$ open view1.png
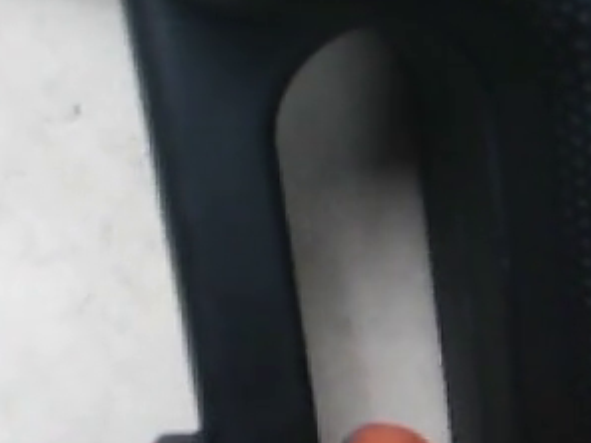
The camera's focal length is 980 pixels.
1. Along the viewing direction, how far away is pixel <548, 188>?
10.5 cm.
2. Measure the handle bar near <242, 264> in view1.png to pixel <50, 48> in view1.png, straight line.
5.0 cm.
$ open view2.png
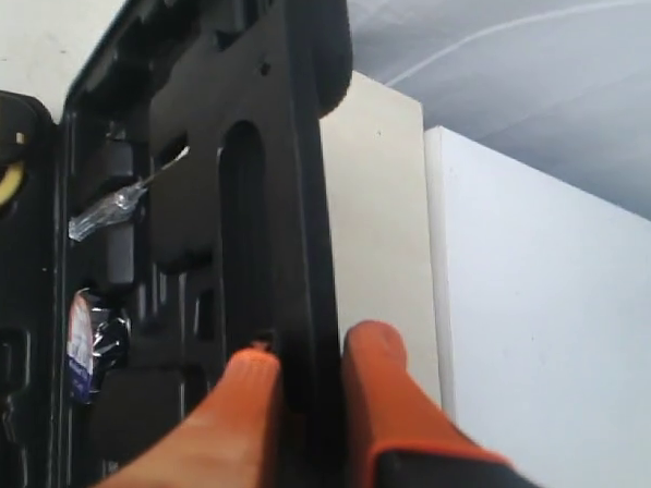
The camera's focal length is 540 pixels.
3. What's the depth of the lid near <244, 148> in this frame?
14.3 cm.
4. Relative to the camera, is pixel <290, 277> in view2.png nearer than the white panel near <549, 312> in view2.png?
Yes.
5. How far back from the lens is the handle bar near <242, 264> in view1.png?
10.3 cm.
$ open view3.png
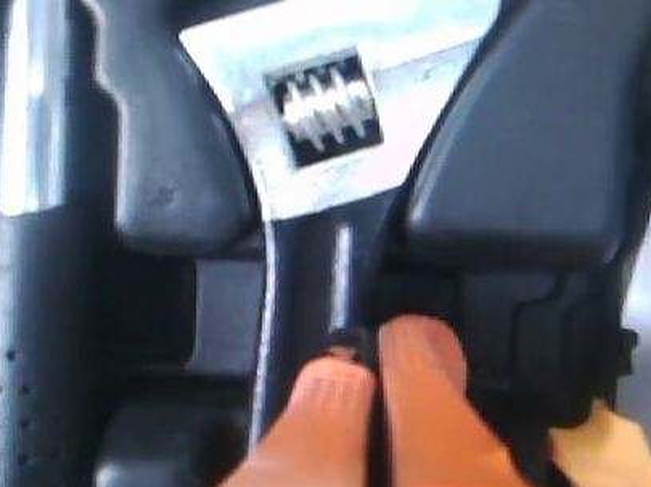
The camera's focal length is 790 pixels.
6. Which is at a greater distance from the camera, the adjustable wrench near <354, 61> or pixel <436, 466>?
The adjustable wrench near <354, 61>.
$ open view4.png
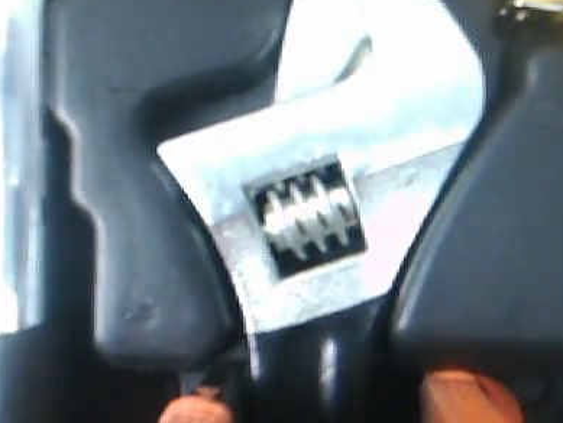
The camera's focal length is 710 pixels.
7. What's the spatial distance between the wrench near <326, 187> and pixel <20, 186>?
5.0 cm.
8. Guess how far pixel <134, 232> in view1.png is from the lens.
14.0 cm.
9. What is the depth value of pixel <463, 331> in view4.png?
11.1 cm.
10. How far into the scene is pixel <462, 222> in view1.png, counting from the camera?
12.1 cm.
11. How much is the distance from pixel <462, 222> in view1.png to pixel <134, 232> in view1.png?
4.7 cm.
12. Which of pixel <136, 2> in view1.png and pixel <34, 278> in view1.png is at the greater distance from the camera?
Pixel <34, 278> in view1.png.
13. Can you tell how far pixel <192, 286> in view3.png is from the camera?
15.0 cm.
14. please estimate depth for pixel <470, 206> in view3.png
12.9 cm.
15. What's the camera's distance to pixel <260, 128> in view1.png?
10.1 cm.
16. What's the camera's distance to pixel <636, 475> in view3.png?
13.7 cm.
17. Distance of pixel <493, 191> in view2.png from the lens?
63.2 cm.
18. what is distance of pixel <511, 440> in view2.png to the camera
55.4 cm.
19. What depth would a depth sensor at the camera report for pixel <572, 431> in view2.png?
62.8 cm.
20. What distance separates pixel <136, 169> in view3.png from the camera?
13.0 cm.
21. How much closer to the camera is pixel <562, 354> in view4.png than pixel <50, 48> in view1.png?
2.4 cm.
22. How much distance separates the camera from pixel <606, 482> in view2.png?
65.1 cm.
